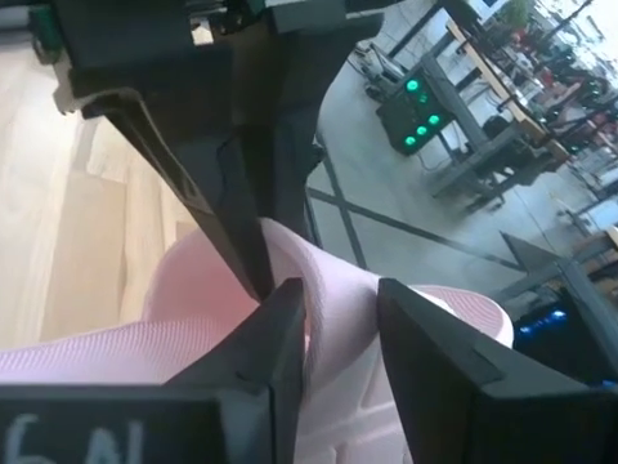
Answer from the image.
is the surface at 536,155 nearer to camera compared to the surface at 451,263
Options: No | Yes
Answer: No
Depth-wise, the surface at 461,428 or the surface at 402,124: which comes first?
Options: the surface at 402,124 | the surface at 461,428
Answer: the surface at 461,428
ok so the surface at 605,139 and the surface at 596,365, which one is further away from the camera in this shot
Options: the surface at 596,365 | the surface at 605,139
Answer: the surface at 605,139
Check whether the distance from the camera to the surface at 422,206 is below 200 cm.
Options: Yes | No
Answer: No
